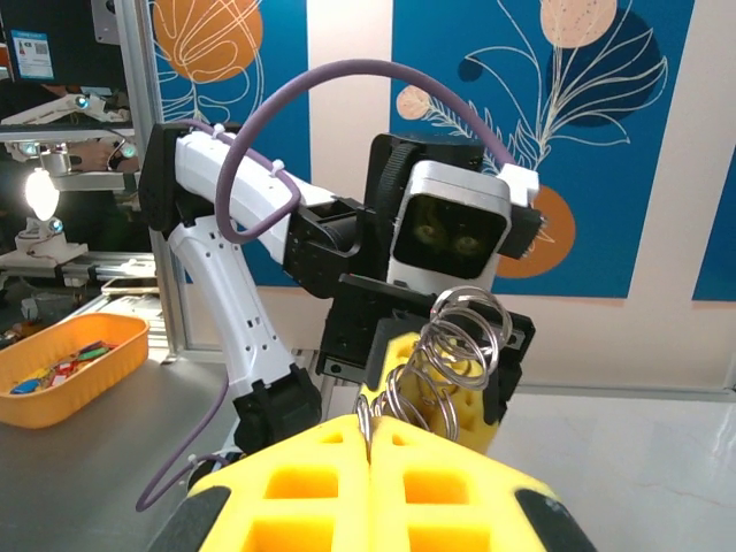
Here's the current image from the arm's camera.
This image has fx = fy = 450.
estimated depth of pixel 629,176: 69.1 centimetres
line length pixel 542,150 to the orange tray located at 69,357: 85.0 centimetres
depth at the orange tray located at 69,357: 76.9 centimetres
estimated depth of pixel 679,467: 57.5 centimetres
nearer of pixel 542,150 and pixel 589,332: Pixel 542,150
